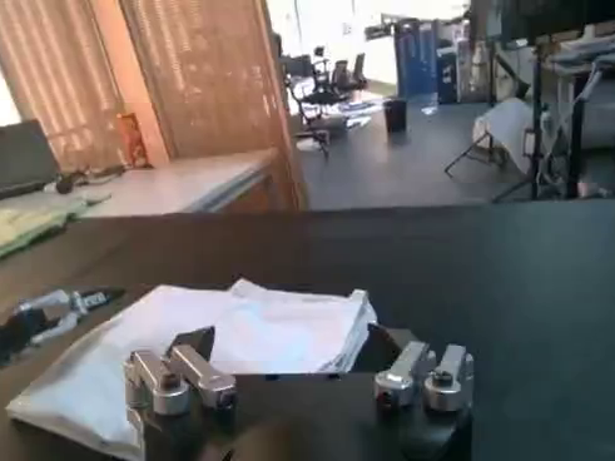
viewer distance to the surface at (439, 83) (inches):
255.4
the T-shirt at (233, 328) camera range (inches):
16.5
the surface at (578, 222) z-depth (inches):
21.3
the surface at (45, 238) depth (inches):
36.3
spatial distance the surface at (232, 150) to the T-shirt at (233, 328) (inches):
53.0
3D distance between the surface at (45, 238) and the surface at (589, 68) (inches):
91.4
